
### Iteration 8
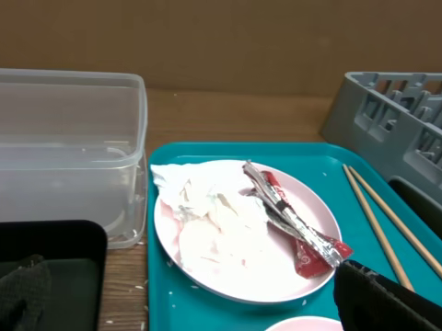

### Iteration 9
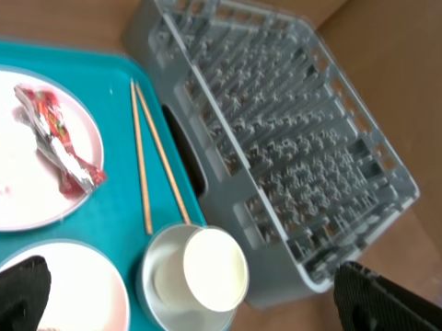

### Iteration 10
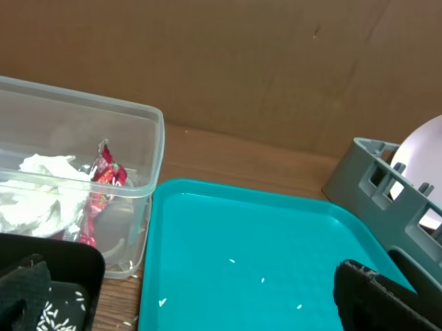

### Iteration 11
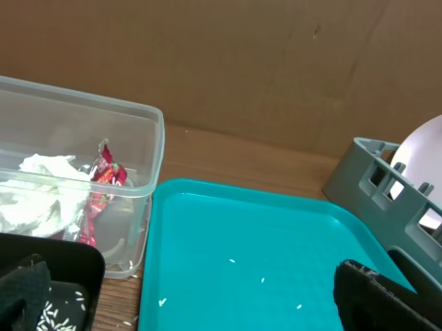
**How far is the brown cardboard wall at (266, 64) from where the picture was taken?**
0.569 m

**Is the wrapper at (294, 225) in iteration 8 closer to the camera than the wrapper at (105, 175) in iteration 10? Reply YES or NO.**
YES

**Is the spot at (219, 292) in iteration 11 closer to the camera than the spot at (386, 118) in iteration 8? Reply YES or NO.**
YES

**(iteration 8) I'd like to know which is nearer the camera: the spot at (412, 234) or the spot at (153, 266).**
The spot at (153, 266)

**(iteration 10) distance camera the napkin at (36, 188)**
0.223 m

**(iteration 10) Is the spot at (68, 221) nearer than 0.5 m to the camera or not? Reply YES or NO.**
YES

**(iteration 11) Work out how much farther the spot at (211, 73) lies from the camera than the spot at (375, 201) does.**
0.132 m

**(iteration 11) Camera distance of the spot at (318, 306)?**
0.310 m

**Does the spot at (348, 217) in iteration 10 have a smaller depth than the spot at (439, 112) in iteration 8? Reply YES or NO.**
YES

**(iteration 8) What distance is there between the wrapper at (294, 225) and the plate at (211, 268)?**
0.086 m

